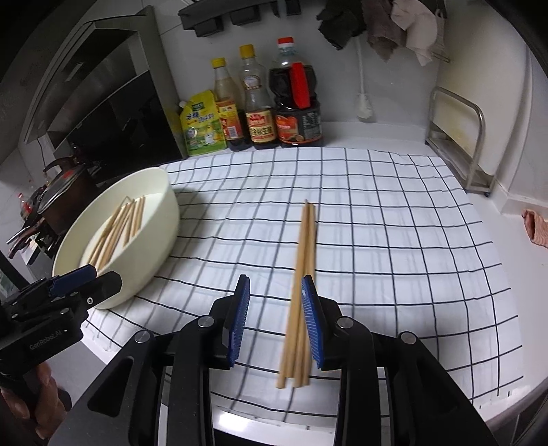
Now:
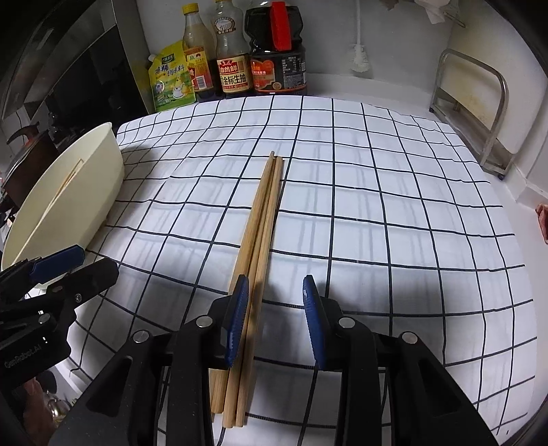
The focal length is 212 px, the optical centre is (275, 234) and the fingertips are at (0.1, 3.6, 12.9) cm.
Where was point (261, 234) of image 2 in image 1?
[308, 261]
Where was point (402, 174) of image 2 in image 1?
[401, 209]
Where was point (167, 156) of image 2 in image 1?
[217, 201]
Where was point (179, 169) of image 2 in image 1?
[232, 212]
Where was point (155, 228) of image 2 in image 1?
[223, 259]
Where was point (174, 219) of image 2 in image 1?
[239, 251]
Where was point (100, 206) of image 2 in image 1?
[169, 241]
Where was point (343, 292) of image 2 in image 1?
[363, 306]
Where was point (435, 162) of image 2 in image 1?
[427, 194]
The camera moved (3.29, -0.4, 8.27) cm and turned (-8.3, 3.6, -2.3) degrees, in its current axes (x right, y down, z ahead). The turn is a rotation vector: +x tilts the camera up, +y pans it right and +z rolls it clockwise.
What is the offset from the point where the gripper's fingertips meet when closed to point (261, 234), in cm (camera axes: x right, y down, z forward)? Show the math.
Same point in image 1: (308, 261)
Lens distortion: small
With the camera's turn undone = (308, 261) rotated by (8.3, -3.6, 2.3) degrees = (294, 231)
Parallax in x = 294 - 261 = 33 px
Pixels from centre = 294 - 275 = 19 px
Depth = (focal length * move right - pixels from centre * move ahead) / parallax = (212 * 3.29 - 19 * 8.27) / 33 = (697.48 - 157.13) / 33 = 540.35 / 33 = 16.4 cm
Right of the camera = (x - centre x) * depth / focal length = (261 - 275) * 16.4 / 212 = -1.1 cm
Down from the camera = (y - centre y) * depth / focal length = (234 - 234) * 16.4 / 212 = 0.0 cm
From the fingertips = (right, down, depth) - fingertips = (-1.1, 0.0, 16.4) - (0.1, 3.6, 12.9) = (-1.2, -3.6, 3.5) cm
Between the fingers? no
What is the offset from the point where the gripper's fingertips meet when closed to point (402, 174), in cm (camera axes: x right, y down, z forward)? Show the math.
Same point in image 1: (401, 209)
Lens distortion: too large to triangulate
Depth ≈ 19.5 cm
Right of the camera ≈ 14.0 cm
Down from the camera ≈ -6.6 cm
From the fingertips = (right, down, depth) - fingertips = (14.0, -6.6, 19.5) - (0.1, 3.6, 12.9) = (13.9, -10.2, 6.6) cm
Between the fingers? no
